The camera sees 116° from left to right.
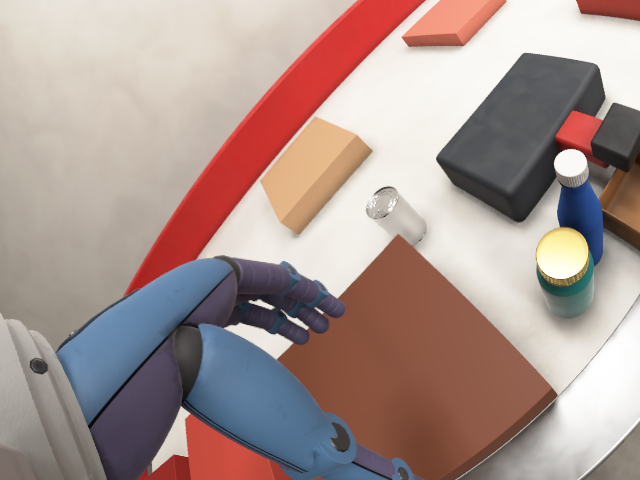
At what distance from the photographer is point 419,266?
0.396 m

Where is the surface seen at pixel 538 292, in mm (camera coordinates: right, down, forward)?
(290, 70, 347)

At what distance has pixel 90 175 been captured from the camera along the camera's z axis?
1500 millimetres

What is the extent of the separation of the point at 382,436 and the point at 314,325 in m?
0.199

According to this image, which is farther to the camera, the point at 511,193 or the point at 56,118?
the point at 56,118

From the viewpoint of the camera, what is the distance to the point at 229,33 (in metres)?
1.408

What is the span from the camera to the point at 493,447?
25.0 centimetres

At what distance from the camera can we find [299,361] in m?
0.463

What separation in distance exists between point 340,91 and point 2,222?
2269 mm

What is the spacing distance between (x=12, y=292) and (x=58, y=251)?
0.671 metres

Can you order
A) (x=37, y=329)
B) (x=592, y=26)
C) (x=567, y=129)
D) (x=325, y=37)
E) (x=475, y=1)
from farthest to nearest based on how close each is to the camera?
(x=37, y=329) → (x=325, y=37) → (x=475, y=1) → (x=592, y=26) → (x=567, y=129)

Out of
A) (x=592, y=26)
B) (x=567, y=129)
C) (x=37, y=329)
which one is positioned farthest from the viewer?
(x=37, y=329)

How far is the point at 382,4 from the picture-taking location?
3.622 ft

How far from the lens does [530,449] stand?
0.858 ft

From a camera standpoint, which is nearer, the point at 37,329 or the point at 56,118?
the point at 56,118

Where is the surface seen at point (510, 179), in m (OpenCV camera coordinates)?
(0.263, -0.084, 0.378)

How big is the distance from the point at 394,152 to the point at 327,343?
0.492 meters

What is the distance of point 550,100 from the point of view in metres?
0.372

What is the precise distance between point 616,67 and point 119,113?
201.8 cm

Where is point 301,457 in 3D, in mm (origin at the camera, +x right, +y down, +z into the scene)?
(-6, 67, 81)

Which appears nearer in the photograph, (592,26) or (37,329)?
(592,26)

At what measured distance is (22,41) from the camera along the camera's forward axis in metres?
0.948
